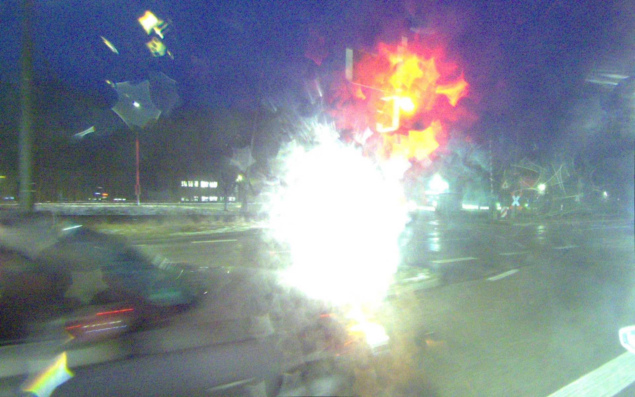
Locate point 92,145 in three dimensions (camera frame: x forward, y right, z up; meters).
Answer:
(46.51, -32.51, 7.61)

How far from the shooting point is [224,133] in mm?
51197

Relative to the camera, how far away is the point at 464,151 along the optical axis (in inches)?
984

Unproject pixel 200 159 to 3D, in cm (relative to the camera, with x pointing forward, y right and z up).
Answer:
(5529, -2027, 670)

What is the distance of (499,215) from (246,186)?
19.9m

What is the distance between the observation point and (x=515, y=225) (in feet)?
77.0

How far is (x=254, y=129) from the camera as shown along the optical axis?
91.9 ft

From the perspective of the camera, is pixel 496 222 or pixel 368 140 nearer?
pixel 368 140

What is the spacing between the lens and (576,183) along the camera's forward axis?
3833cm

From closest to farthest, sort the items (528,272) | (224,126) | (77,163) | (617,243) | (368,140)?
(368,140), (528,272), (617,243), (77,163), (224,126)

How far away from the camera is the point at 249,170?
2796cm

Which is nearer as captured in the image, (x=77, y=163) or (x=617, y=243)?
(x=617, y=243)

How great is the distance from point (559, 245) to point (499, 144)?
14933mm

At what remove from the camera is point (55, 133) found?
4196 cm

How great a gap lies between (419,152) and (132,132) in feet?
174

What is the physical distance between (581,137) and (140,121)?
193ft

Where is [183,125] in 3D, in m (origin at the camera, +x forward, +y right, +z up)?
(46.07, -19.31, 10.23)

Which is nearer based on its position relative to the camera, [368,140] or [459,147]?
[368,140]

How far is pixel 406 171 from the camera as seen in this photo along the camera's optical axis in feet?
19.8

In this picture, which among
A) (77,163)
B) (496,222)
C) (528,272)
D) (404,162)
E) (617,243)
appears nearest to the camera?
(404,162)

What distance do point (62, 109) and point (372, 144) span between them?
1880 inches

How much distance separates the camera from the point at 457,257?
336 inches

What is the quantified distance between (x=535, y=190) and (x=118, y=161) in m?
51.6
